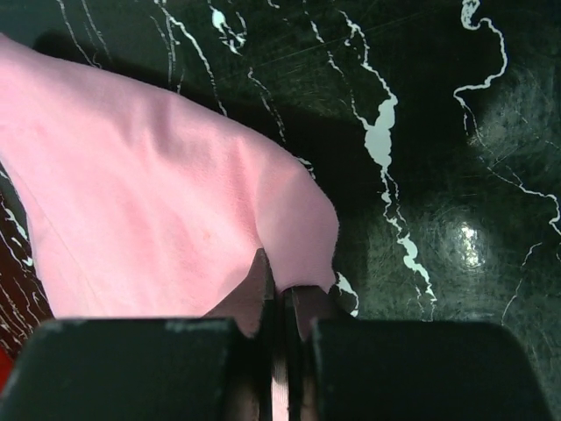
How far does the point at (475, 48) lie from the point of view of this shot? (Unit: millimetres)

Around 116 mm.

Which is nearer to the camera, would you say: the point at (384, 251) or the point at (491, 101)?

The point at (491, 101).

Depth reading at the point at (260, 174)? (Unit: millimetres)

Around 130 mm.

